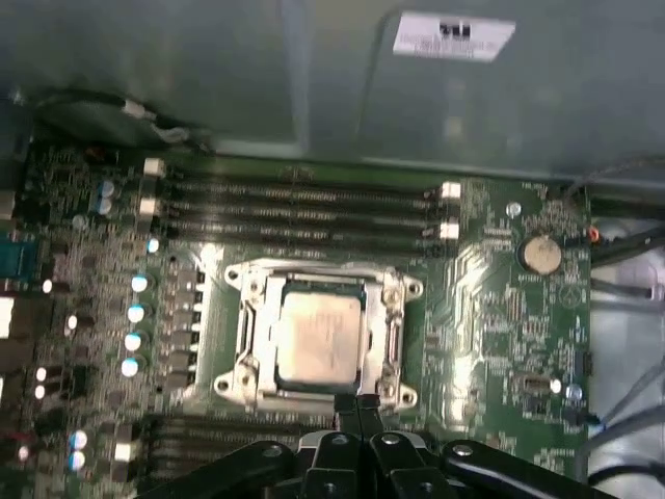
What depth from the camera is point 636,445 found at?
225 millimetres

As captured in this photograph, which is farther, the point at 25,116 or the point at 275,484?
the point at 25,116

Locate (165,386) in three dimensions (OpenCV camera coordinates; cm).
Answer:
(-8.2, 6.6, 20.6)

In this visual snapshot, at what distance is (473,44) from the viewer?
0.11 m

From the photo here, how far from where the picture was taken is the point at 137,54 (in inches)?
5.43

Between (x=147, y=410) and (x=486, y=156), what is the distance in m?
0.21

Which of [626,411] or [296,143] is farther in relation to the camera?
[626,411]

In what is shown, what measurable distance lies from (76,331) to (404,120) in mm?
188

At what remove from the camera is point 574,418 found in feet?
0.69

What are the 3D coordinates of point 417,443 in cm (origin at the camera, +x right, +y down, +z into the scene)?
(2.4, 5.3, 11.5)

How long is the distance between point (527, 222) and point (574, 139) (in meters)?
0.06

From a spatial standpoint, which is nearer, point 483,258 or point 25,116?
point 25,116

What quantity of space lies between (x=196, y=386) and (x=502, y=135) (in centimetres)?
18.5

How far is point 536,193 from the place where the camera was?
224 millimetres

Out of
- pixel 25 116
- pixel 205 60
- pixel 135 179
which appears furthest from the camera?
pixel 135 179

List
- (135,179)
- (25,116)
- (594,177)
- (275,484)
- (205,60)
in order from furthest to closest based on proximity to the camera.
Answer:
(135,179)
(594,177)
(25,116)
(205,60)
(275,484)

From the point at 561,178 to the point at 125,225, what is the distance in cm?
23.1

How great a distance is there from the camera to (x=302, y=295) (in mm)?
205

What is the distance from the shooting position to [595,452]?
0.736ft

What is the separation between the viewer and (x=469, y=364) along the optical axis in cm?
21.3

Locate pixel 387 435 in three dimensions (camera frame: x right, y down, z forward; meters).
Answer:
(0.016, 0.052, 0.118)

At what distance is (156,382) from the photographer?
0.676ft

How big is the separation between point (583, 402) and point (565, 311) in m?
0.05
